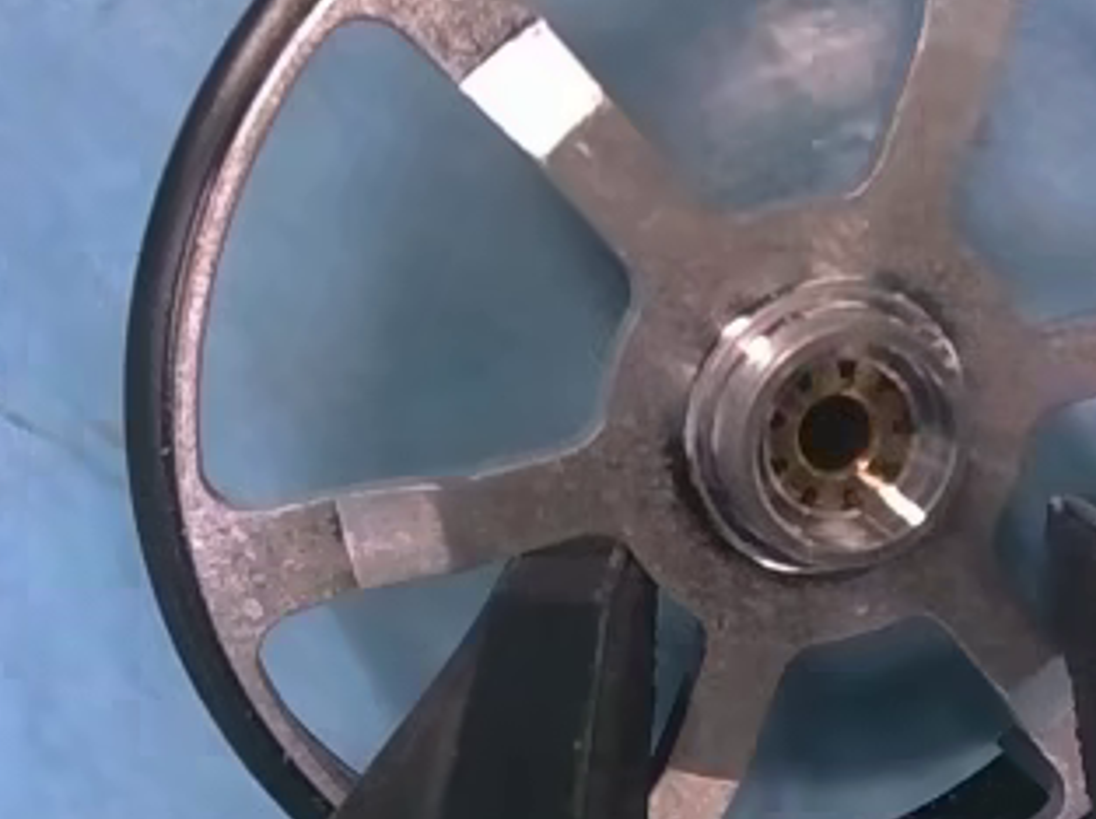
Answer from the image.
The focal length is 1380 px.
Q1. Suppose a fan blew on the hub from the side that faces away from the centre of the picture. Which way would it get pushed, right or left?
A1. Left

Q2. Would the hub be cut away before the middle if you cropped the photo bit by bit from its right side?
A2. Yes

